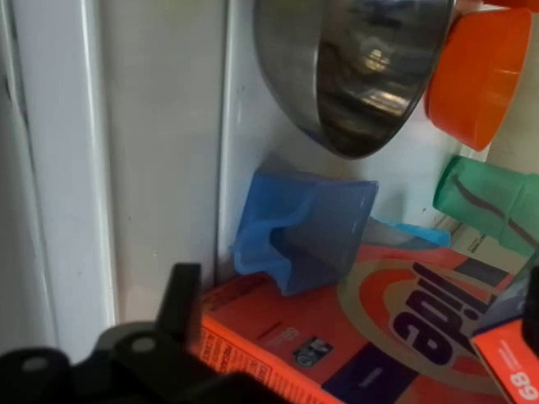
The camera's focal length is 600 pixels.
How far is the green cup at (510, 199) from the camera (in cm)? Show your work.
True size ≈ 7.6 cm
Endpoints: (497, 239), (520, 173)
Apparent size = √((520 - 497)² + (239 - 173)²) = 70 px
Depth = focal length · true size / apparent size = 600 · 7.6 / 70 = 65.1 cm
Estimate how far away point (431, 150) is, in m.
0.591
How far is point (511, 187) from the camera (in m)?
0.652
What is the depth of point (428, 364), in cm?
29.8
